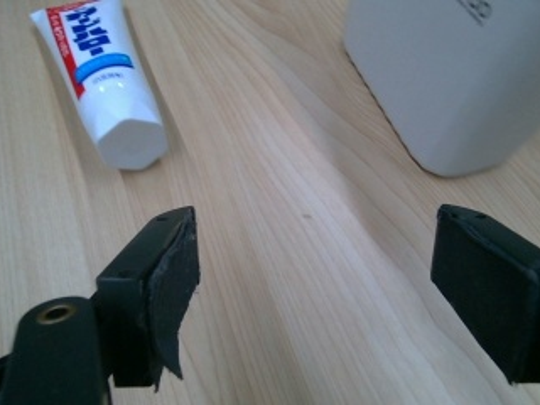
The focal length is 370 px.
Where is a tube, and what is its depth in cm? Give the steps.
Pixel: (103, 83)
Opposite edges: (73, 97), (141, 64)
Size in the image = √((141 - 73)² + (97 - 64)²) = 76 px
Physical size ≈ 4.2 cm
Depth = focal length · physical size / size in the image = 370 · 4.2 / 76 = 20.4 cm
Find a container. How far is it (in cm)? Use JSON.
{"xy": [481, 80], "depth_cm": 15.3}
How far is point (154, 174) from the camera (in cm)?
20.7
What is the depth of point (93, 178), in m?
0.20
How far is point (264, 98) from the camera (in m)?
0.24
